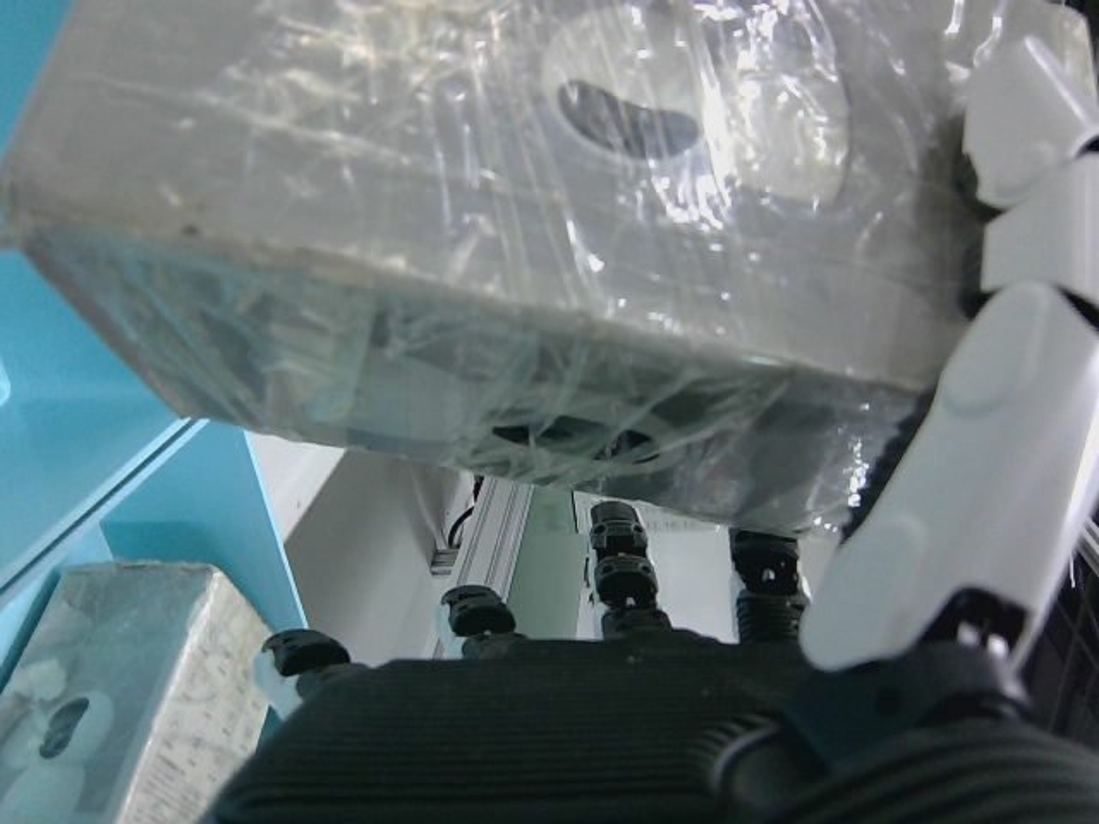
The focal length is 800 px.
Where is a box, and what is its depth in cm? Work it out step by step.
Position in the image: (627, 248)
Edges: (38, 266), (962, 266)
Span in pixels = 962 − 38 = 924 px
True span ≈ 13.6 cm
Depth = focal length × true span ÷ span in pixels = 800 × 13.6 ÷ 924 = 11.8 cm
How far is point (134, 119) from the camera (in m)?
0.107
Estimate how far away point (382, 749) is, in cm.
6.9
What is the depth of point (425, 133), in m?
0.113
